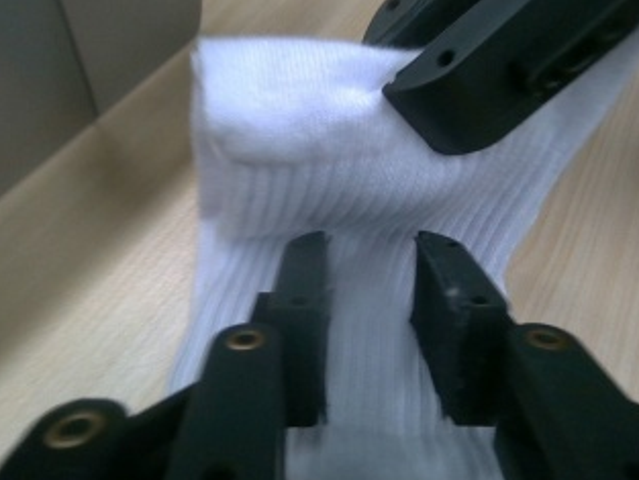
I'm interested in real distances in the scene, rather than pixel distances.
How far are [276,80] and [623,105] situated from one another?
189 millimetres

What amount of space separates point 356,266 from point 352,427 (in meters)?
0.036

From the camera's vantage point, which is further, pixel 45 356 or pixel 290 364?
pixel 45 356

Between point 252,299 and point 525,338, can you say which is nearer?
point 525,338

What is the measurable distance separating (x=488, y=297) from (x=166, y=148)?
0.104 metres

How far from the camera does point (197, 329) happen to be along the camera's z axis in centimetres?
10.5

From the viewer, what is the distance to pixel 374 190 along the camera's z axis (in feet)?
0.291

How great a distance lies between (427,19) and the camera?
0.071 metres

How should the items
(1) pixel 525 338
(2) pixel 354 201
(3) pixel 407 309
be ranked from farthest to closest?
(3) pixel 407 309 > (2) pixel 354 201 > (1) pixel 525 338

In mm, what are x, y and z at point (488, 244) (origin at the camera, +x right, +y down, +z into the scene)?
(45, 1, 116)

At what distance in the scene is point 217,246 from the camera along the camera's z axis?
0.355 ft

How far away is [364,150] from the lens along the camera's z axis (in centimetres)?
8.3

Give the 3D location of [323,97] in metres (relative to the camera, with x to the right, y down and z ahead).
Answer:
(0.001, -0.023, 0.070)

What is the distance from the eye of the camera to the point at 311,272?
0.080 metres

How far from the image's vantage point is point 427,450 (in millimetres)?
96

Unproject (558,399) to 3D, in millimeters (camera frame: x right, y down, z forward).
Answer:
(29, 19, 53)

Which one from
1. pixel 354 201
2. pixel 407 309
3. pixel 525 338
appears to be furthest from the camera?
pixel 407 309

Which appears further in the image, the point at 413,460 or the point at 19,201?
the point at 19,201

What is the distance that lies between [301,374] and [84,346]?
0.221 feet

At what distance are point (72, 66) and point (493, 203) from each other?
0.353ft

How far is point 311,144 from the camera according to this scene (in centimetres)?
7.3

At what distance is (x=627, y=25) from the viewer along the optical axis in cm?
6.1

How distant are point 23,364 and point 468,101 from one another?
11.0 cm
